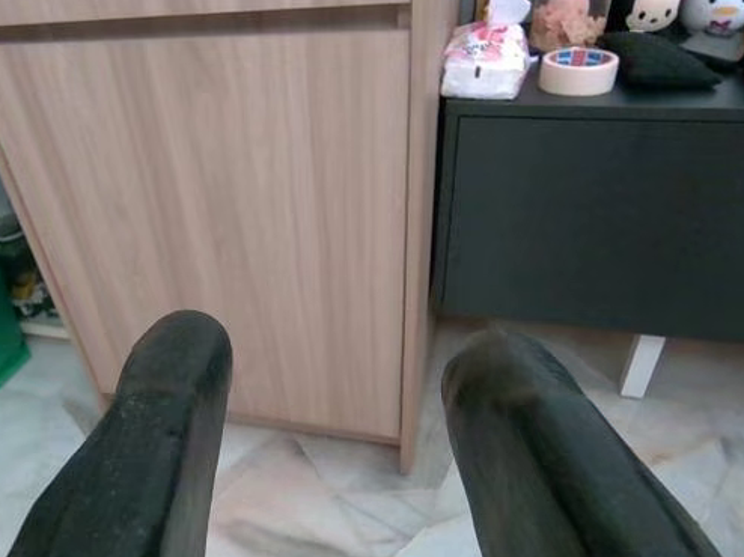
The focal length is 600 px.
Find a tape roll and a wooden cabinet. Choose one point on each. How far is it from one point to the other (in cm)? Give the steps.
Tape roll: pixel (577, 73), depth ≈ 73.1 cm
Wooden cabinet: pixel (216, 199), depth ≈ 74.3 cm
Gap in the image plane ≈ 46.9 cm
Depth gap = 74.3 − 73.1 = 1.2 cm
Total distance = √(gap in the image plane² + depth gap²) = √(46.9² + 1.2²) = 46.9 cm
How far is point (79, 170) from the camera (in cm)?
77.4
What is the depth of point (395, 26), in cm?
56.3
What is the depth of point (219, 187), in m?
0.731
